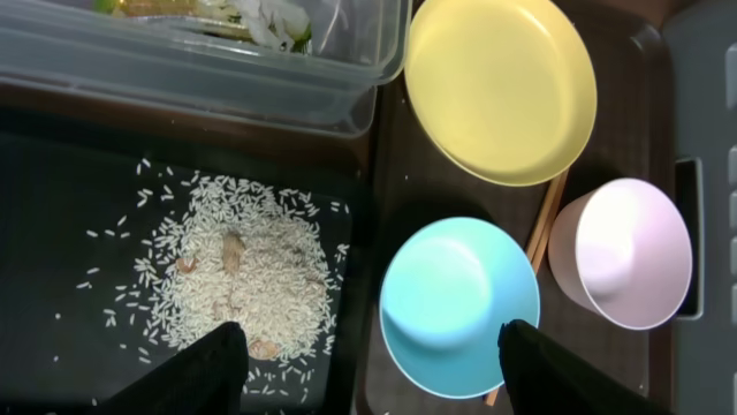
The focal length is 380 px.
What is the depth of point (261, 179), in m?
0.266
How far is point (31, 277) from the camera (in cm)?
22.8
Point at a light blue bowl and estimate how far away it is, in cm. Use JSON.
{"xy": [458, 288], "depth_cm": 29.5}
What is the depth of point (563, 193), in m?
0.338
